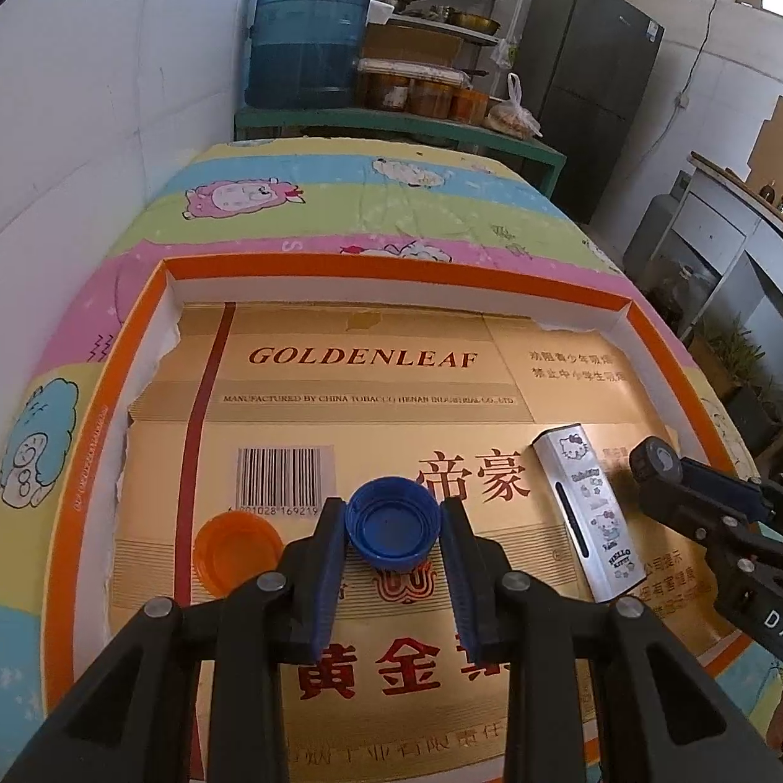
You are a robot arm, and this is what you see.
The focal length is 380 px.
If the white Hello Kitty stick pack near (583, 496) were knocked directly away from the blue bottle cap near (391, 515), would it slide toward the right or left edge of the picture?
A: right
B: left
A
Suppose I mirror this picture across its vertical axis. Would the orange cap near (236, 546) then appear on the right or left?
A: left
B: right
B
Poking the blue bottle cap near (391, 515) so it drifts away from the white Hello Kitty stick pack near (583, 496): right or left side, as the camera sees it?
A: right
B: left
A
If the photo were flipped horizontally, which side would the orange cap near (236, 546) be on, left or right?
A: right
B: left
A
